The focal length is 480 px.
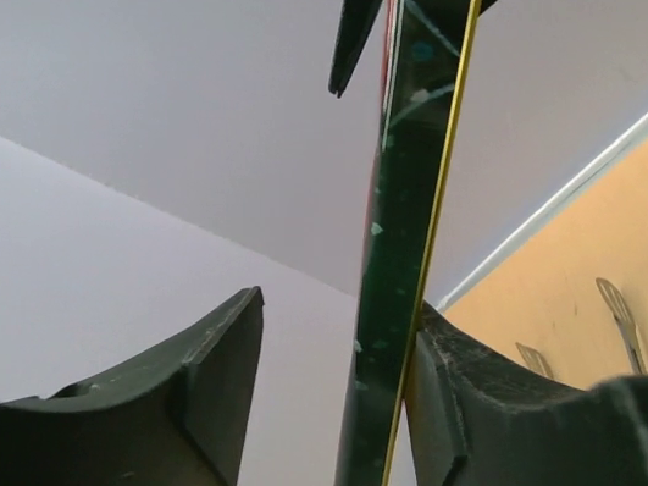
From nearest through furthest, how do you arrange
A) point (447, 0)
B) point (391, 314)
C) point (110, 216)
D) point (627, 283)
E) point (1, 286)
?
point (447, 0), point (391, 314), point (627, 283), point (1, 286), point (110, 216)

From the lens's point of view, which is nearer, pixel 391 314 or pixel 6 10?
pixel 391 314

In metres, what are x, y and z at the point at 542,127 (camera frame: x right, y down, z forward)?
(0.282, -0.149, 0.600)

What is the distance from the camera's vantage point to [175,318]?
119 mm

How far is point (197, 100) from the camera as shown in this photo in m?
0.618

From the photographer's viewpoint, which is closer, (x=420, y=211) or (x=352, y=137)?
(x=420, y=211)

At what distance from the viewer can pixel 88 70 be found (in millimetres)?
602

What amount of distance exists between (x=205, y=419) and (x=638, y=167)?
62.8 centimetres

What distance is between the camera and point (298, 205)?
0.717 m

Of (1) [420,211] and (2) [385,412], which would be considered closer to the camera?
(1) [420,211]

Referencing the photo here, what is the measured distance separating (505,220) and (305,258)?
12.58 inches

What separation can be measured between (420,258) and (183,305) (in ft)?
0.213

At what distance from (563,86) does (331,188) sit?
32.7cm

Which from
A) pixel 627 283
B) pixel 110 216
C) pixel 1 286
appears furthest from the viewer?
pixel 110 216

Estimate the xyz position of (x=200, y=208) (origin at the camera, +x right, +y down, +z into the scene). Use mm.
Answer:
(-187, -53, 735)

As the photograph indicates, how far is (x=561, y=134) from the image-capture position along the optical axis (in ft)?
1.981

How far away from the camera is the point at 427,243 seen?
0.332 feet

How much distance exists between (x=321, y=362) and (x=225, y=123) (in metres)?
0.367

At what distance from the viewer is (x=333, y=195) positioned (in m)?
0.700

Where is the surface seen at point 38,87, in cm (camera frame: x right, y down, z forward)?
(-36.6, -20.0, 62.4)

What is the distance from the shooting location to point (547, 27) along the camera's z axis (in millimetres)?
522

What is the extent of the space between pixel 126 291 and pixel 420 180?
60.0cm

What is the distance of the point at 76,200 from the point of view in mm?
677
